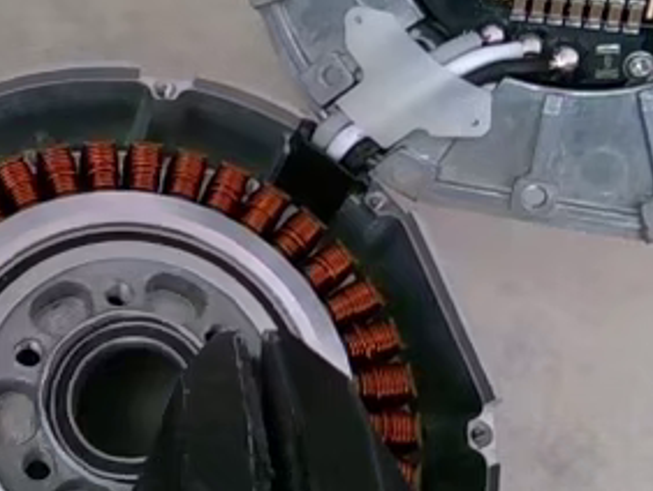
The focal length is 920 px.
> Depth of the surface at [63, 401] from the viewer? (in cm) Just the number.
10.9
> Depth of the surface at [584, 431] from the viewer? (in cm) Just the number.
16.2
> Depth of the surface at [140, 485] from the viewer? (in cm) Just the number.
7.5
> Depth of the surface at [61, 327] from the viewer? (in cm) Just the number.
11.4
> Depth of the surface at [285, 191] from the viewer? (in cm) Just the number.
13.7
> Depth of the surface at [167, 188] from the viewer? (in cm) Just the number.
12.8
